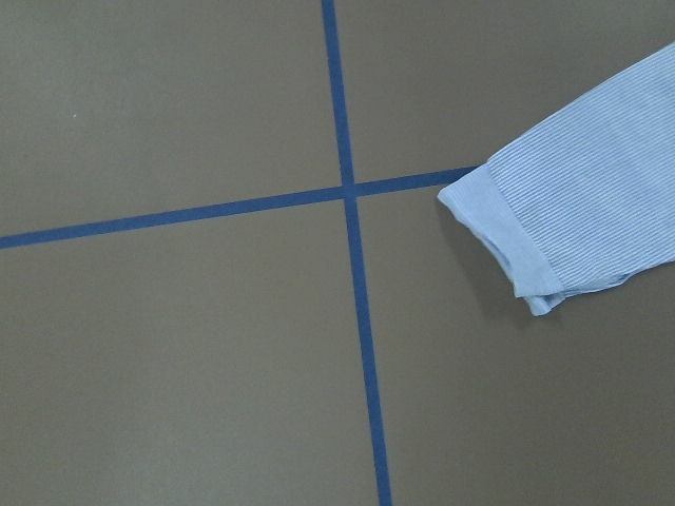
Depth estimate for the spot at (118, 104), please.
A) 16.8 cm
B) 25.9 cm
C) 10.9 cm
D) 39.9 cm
D
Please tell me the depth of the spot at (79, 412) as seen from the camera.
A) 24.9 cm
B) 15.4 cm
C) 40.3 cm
C
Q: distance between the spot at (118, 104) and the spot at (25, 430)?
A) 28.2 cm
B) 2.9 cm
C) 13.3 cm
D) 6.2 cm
A
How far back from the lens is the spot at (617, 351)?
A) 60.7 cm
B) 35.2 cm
B
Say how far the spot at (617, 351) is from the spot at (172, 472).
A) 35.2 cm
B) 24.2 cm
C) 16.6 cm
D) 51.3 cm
A
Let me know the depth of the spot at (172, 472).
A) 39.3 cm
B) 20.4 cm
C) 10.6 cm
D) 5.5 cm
A
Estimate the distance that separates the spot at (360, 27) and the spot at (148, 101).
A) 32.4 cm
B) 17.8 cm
B
